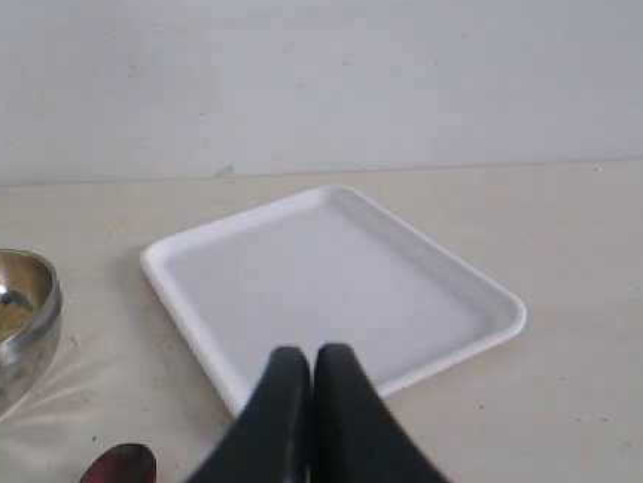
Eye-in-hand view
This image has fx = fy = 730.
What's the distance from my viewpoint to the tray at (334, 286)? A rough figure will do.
53 cm

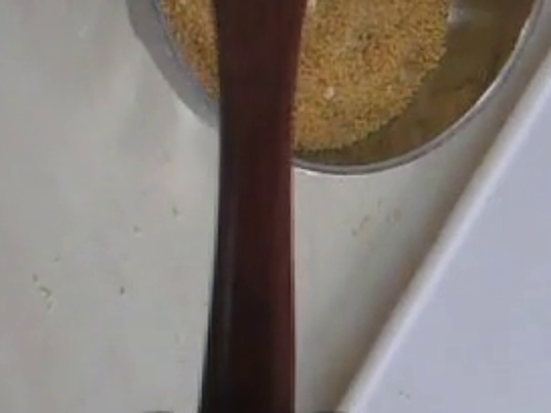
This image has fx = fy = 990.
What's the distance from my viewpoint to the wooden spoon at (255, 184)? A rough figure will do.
11 cm

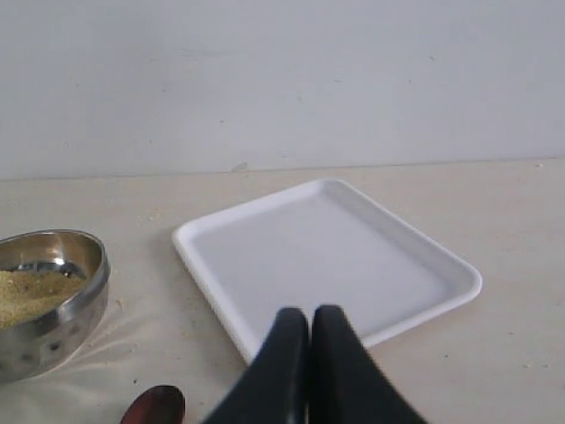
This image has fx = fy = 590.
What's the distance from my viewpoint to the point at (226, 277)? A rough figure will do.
52 cm

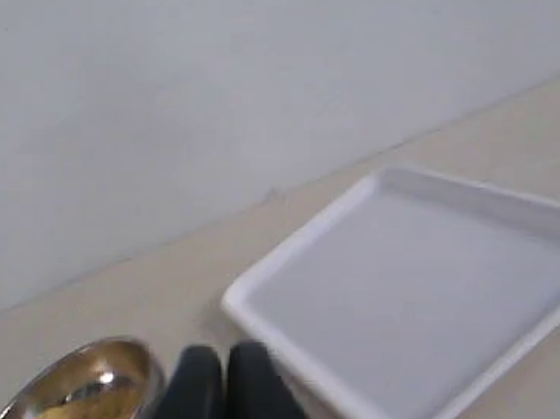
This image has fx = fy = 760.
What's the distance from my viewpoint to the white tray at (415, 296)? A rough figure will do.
51 cm

